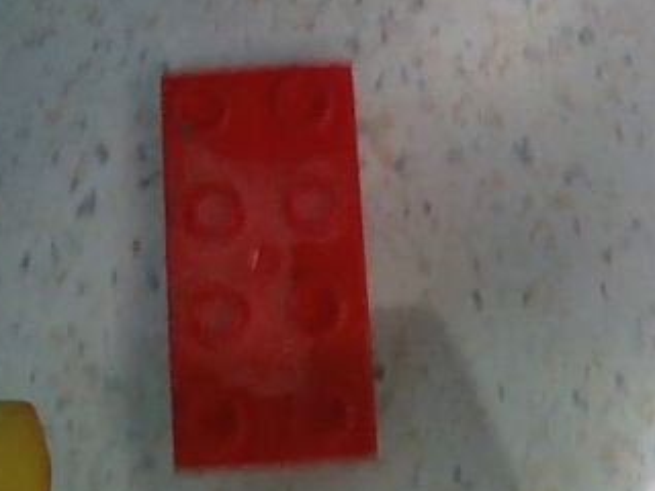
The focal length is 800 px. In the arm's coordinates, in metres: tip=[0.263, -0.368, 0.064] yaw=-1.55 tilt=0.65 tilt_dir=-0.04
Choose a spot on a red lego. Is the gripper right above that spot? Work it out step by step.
Red lego: at (269, 326)
Going straight down, the gripper lands at: (393, 398)
Offset right in the image ≈ -0.021 m
Offset up in the image ≈ 0.013 m
Image right, in the arm's axes = (cos(yaw), sin(yaw)) = (cos(-1.55), sin(-1.55)) = (0.021, -1.000)
Image up, in the arm's axes = (-sin(yaw), cos(yaw)) = (1.000, 0.021)
Move = offset right * image right + offset up * image up = -0.021 * (0.021, -1.000) + 0.013 * (1.000, 0.021) = (0.013, 0.021) m
New position = tip + move = (0.263, -0.368) + (0.013, 0.021) = (0.276, -0.347) m
Distance to move = sqrt(0.013^2 + 0.021^2) = 0.025 m
Lined up (within 0.02 m)? 0.025 >= 0.02, so no
